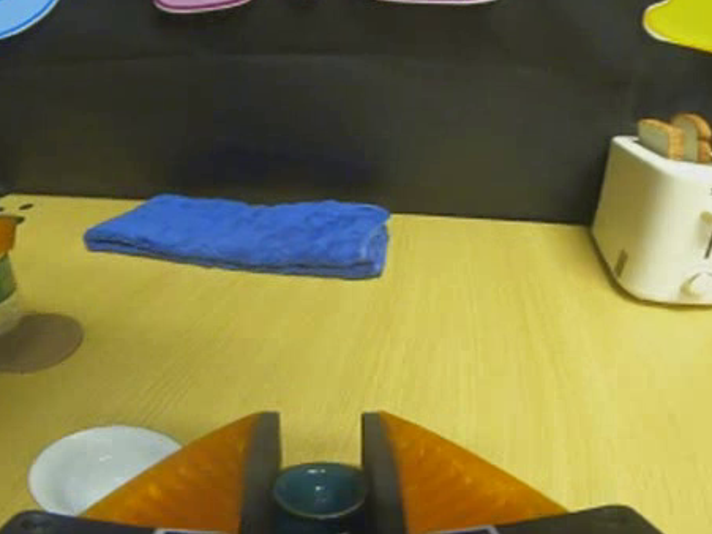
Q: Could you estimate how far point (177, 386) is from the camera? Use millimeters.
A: 348
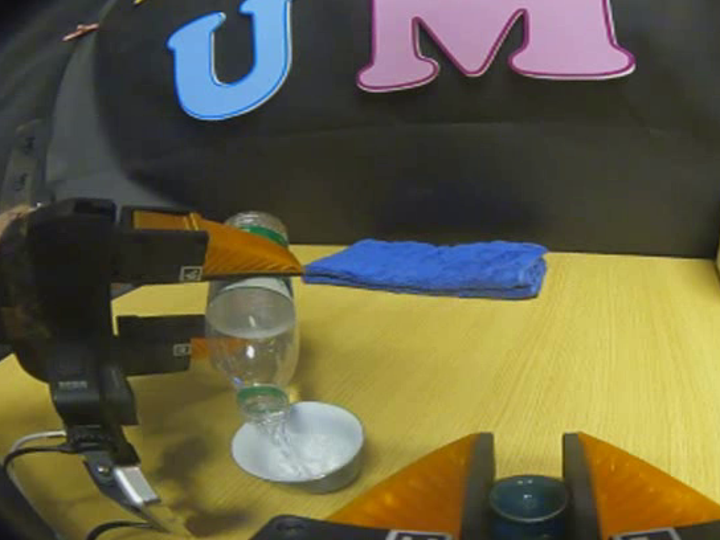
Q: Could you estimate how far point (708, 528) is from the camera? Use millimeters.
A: 47
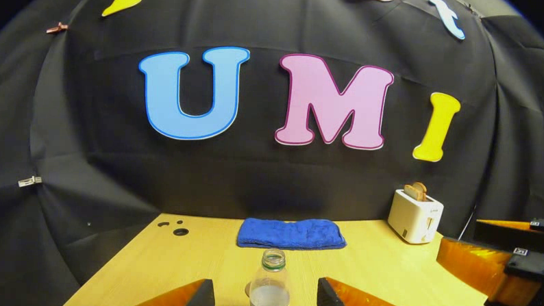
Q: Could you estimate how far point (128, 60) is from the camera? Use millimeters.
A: 523
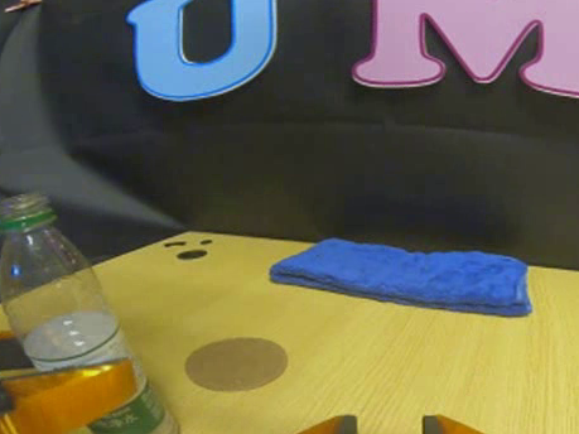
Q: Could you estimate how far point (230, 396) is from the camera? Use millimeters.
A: 318
